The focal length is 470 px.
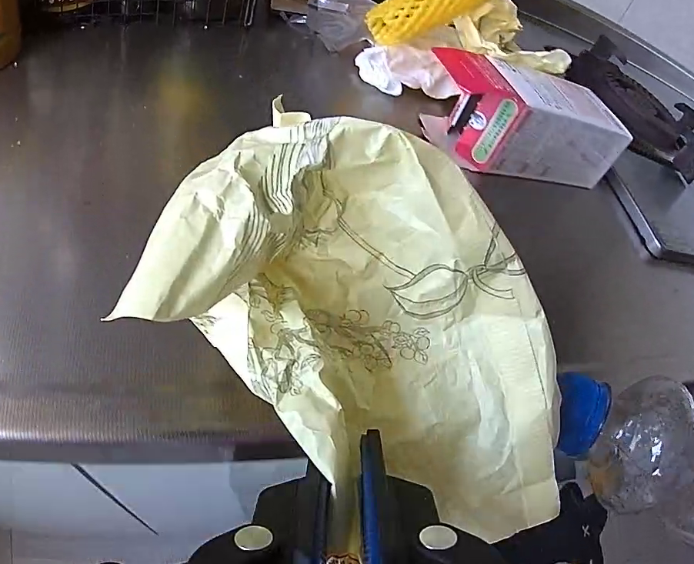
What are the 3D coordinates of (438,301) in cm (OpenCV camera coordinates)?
(2.6, 0.5, 13.2)

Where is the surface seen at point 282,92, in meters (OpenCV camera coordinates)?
(-0.040, -0.120, 0.282)

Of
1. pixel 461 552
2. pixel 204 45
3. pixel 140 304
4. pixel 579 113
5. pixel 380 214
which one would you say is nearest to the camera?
pixel 461 552

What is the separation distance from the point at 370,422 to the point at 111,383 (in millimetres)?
96

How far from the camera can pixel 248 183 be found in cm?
10.6

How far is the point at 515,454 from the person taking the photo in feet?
0.408

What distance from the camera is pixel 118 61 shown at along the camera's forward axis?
10.47 inches

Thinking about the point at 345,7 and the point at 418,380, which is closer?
the point at 418,380

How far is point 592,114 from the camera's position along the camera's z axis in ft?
0.891

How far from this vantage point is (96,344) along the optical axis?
15.9cm

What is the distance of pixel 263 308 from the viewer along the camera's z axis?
4.44 inches

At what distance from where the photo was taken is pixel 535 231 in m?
0.268

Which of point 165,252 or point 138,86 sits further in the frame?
point 138,86

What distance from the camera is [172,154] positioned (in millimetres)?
226

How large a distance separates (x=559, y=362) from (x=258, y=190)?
0.176 metres

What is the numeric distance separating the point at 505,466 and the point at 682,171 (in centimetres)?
44.5

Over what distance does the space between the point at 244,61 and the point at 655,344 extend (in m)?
0.324

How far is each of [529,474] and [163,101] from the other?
26.1 centimetres

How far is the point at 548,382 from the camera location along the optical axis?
0.413 ft

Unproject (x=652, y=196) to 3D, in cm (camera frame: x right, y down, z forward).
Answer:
(25.8, -7.9, 33.9)

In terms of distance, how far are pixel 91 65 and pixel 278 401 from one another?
27.8cm

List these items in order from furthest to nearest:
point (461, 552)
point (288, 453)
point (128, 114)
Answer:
point (128, 114)
point (288, 453)
point (461, 552)
